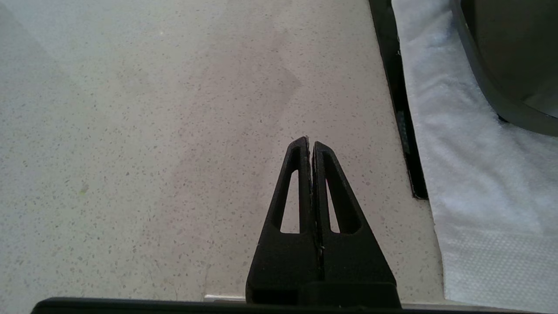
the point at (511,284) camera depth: 26.6 centimetres
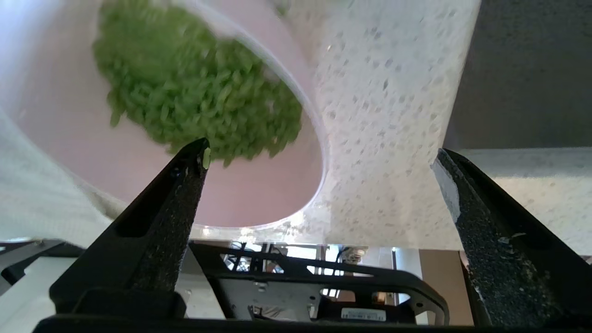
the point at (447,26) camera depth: 11.2 centimetres
